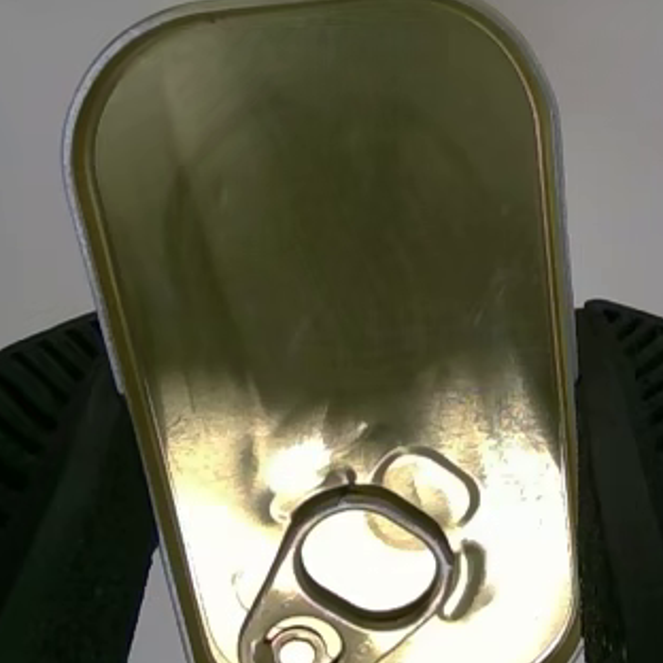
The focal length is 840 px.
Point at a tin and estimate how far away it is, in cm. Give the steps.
Position in the image: (328, 228)
Opposite edges: (117, 383), (572, 343)
Size in pixels = √((572 - 117)² + (383 - 343)²) = 457 px
True size ≈ 5.3 cm
Depth = focal length · true size / size in pixels = 840 · 5.3 / 457 = 9.7 cm
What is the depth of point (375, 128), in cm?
9.6
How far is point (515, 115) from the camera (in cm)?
9.7
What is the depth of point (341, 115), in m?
0.096
